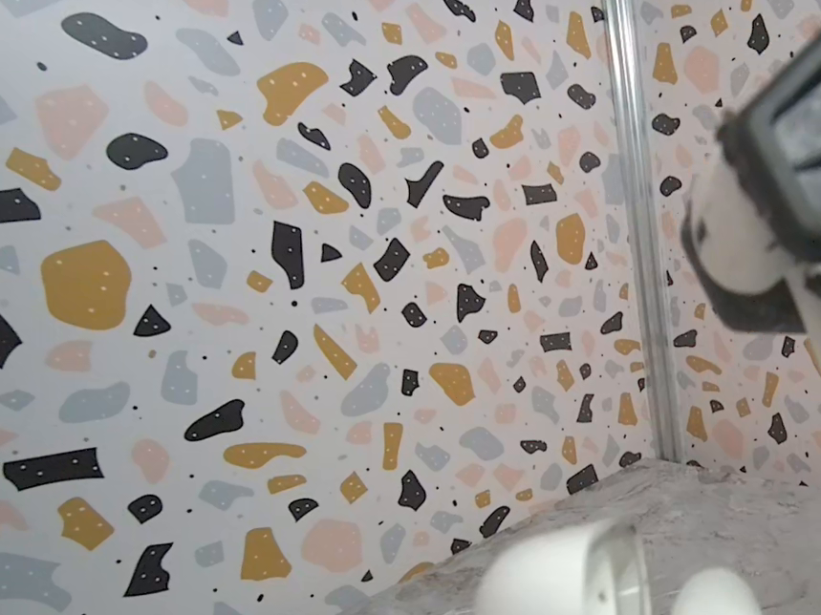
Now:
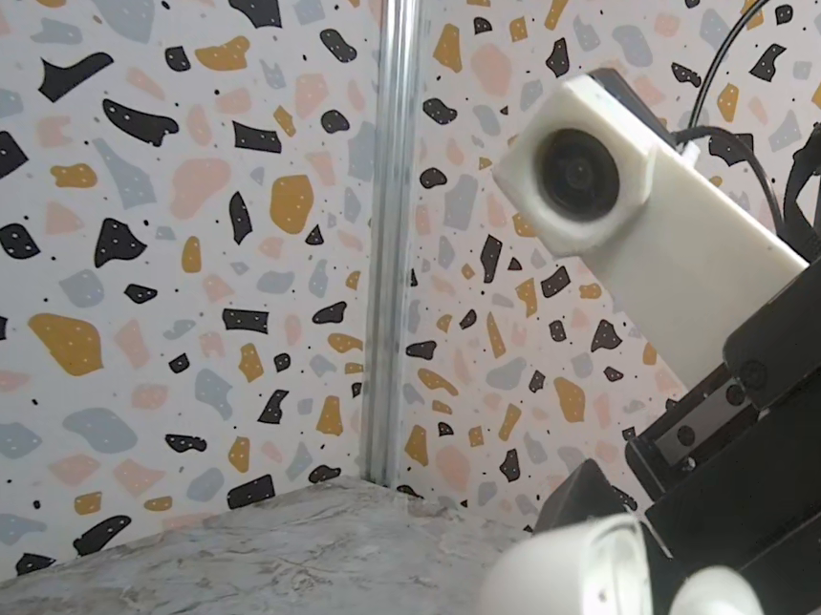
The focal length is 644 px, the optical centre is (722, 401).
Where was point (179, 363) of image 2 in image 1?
[519, 384]
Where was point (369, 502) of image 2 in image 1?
[667, 477]
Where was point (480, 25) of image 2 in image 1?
[686, 33]
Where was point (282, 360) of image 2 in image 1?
[585, 369]
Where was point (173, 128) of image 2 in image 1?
[486, 203]
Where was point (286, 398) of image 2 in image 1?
[593, 400]
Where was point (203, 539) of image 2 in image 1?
[557, 517]
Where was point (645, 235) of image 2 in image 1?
moved
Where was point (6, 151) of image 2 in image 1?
[397, 252]
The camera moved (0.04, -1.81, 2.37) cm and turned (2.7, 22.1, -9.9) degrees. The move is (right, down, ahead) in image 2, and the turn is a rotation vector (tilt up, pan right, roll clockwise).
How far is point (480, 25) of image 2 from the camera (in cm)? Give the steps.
In image 1: (686, 33)
Lens distortion: small, but non-square pixels can throw off triangulation
Depth: about 80.9 cm
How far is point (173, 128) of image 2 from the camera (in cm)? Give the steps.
In image 1: (486, 203)
Lens distortion: small, but non-square pixels can throw off triangulation
Depth: about 61.3 cm
